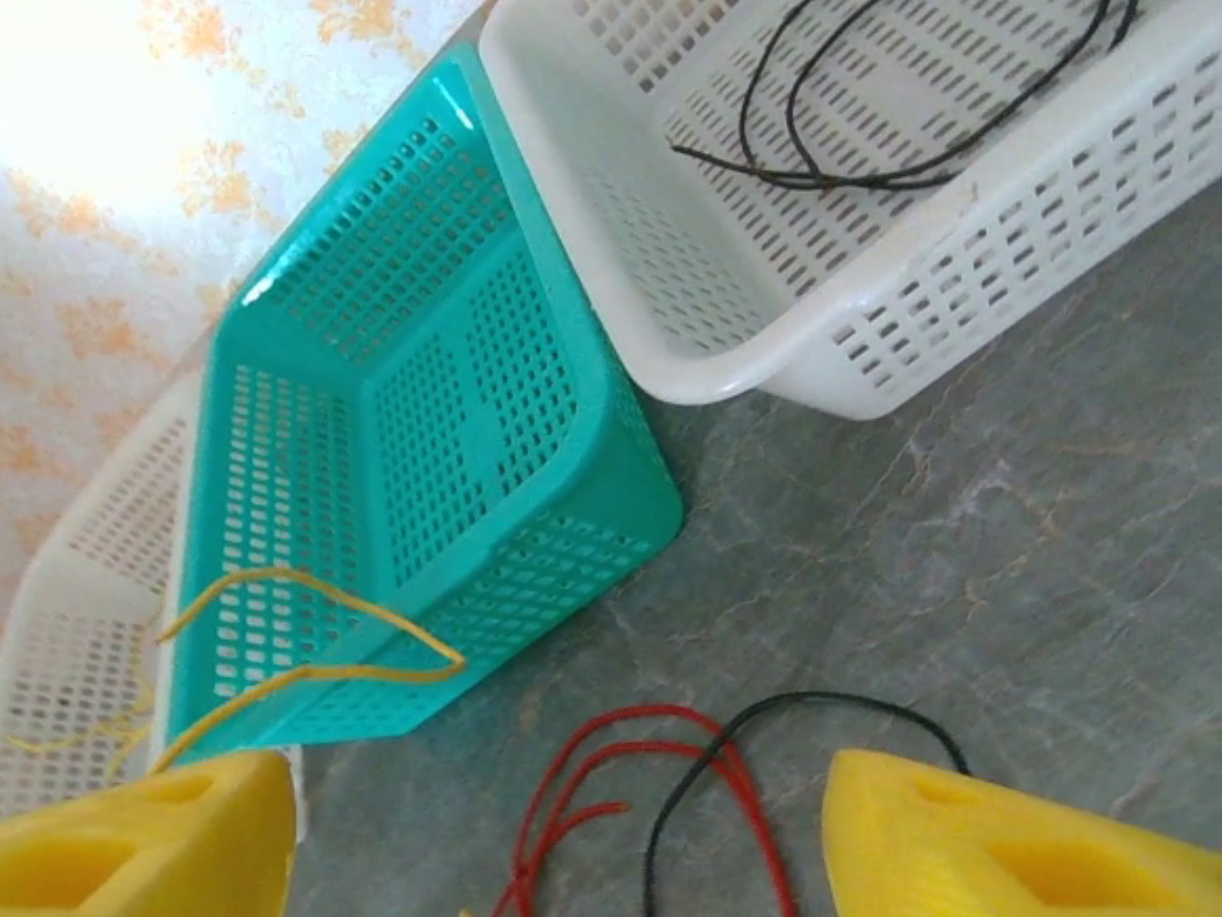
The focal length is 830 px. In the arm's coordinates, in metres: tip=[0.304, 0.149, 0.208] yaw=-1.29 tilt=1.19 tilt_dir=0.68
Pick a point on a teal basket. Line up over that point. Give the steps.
Teal basket: pixel (425, 436)
Where the gripper would land: (1084, 908)
Offset right in the image: about -0.281 m
Offset up in the image: about 0.282 m
Image right, in the arm's axes = (cos(yaw), sin(yaw)) = (cos(-1.29), sin(-1.29)) = (0.277, -0.961)
Image up, in the arm's axes = (-sin(yaw), cos(yaw)) = (0.961, 0.277)
Move = offset right * image right + offset up * image up = -0.281 * (0.277, -0.961) + 0.282 * (0.961, 0.277) = (0.193, 0.348) m
Goal = tip + move = (0.304, 0.149) + (0.193, 0.348) = (0.497, 0.497) m
Distance to move = sqrt(0.193^2 + 0.348^2) = 0.398 m
Lined up already (within 0.02 m)? 0.398 >= 0.02, so no
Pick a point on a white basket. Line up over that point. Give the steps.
White basket: pixel (836, 299)
Where the gripper would land: (1084, 908)
Offset right in the image: about 0.014 m (measured in the arm's xy plane; from this camera angle, the point appears left of the landing spot)
Offset up in the image: about 0.129 m
Image right, in the arm's axes = (cos(yaw), sin(yaw)) = (cos(-1.29), sin(-1.29)) = (0.277, -0.961)
Image up, in the arm's axes = (-sin(yaw), cos(yaw)) = (0.961, 0.277)
Move = offset right * image right + offset up * image up = 0.014 * (0.277, -0.961) + 0.129 * (0.961, 0.277) = (0.128, 0.022) m
Goal = tip + move = (0.304, 0.149) + (0.128, 0.022) = (0.432, 0.171) m
Distance to move = sqrt(0.128^2 + 0.022^2) = 0.130 m
Lined up already (within 0.02 m)? 0.130 >= 0.02, so no
